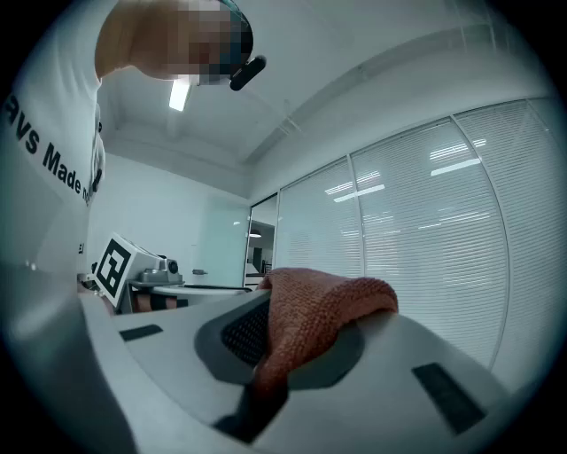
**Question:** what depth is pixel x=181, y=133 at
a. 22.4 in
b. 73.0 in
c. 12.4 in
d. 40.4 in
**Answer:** b

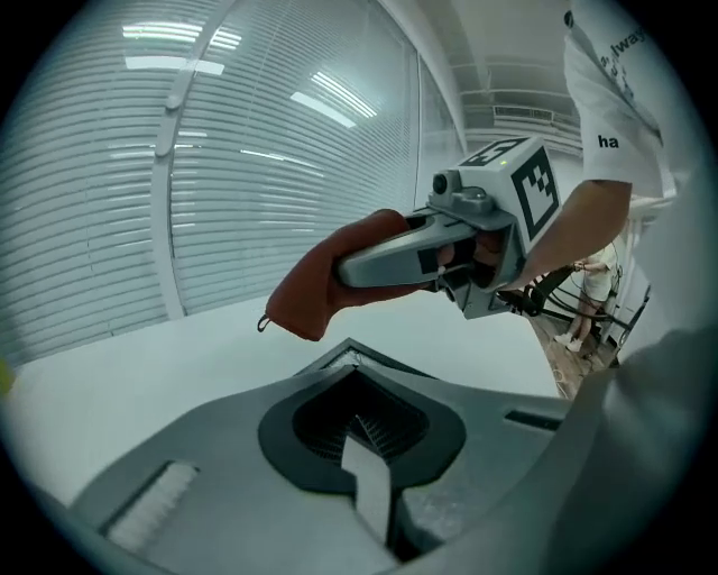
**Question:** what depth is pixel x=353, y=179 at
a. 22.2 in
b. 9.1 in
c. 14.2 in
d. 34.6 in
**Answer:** a

